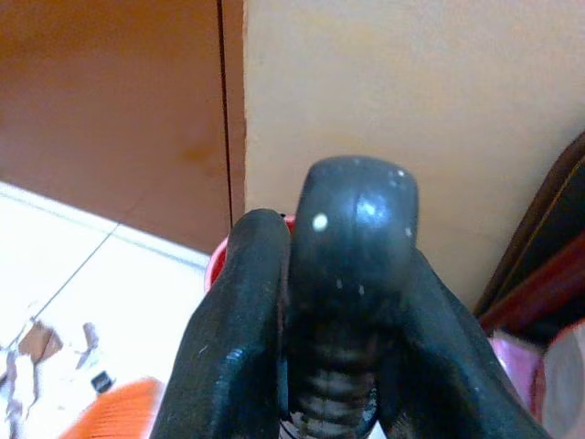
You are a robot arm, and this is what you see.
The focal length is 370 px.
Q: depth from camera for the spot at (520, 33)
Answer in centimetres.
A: 36.7 cm
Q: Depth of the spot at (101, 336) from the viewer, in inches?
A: 31.7 in
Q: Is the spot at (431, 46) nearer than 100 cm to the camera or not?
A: yes
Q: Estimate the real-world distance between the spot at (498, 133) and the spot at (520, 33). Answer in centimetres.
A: 11.7 cm
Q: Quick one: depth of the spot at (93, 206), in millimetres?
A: 900 mm
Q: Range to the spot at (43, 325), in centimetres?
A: 82.3 cm
